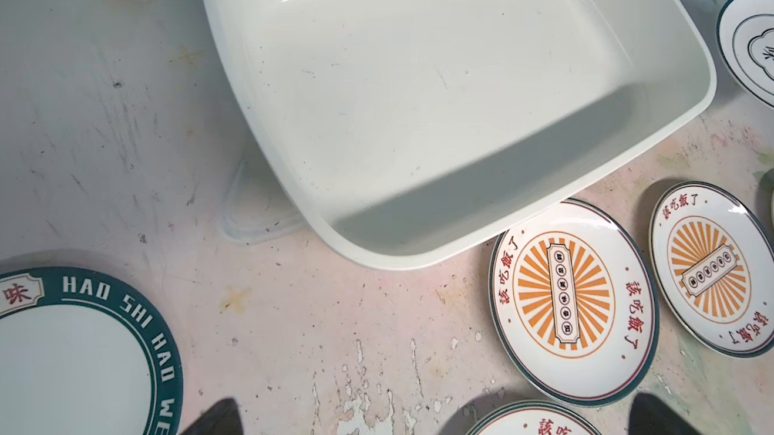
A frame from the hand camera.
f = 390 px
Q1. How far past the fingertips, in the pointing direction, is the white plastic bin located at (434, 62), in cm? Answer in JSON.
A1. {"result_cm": 38.1}

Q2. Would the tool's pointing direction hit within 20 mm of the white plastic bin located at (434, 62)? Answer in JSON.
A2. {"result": true}

